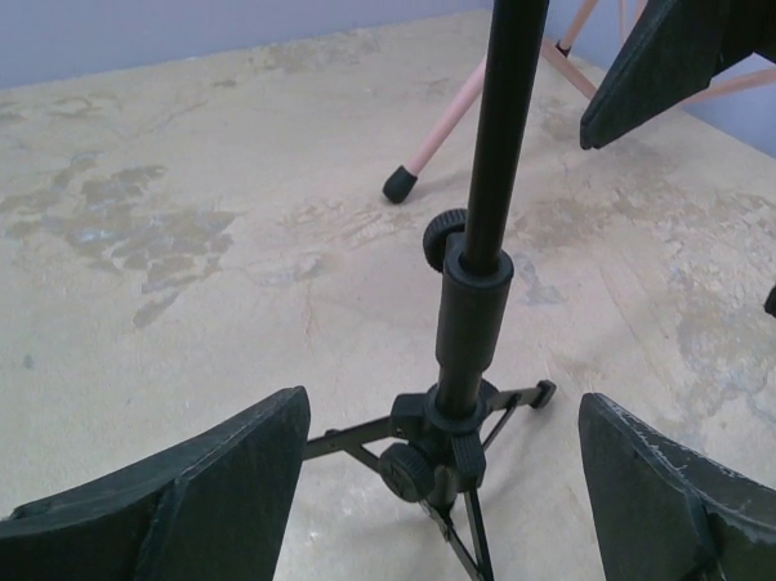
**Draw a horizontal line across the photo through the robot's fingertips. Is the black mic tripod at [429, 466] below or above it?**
below

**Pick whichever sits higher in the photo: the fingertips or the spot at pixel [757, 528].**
the fingertips

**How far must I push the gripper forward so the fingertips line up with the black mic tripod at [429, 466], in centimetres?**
0.7

